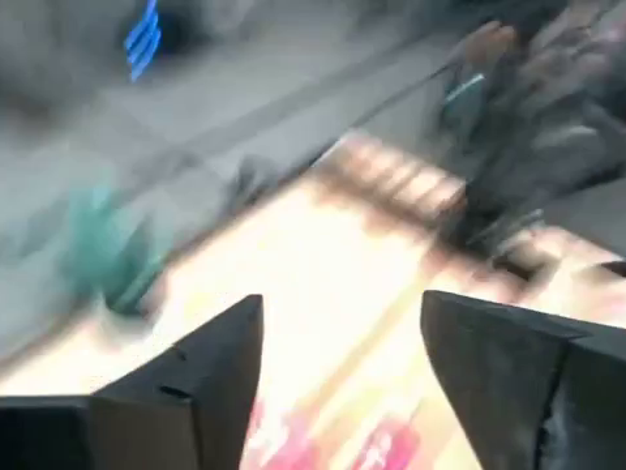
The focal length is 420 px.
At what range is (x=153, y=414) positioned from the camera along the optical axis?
0.048 m

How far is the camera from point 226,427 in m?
0.073

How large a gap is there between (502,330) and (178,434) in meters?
0.056

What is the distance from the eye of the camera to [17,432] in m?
0.035

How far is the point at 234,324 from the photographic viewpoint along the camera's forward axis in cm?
8.4

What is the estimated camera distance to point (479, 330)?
8.0 cm

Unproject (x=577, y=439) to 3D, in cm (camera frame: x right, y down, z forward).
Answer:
(3.4, 2.6, 5.4)

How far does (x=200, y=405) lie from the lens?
0.061 metres

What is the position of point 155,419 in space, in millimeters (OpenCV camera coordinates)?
(-18, 22, 49)

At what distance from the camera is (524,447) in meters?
0.065

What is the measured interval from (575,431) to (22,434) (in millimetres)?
62

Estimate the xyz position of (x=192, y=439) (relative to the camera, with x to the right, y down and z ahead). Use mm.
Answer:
(-17, 29, 58)

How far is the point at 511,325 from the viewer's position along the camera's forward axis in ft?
0.245

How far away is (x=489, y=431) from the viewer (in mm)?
75
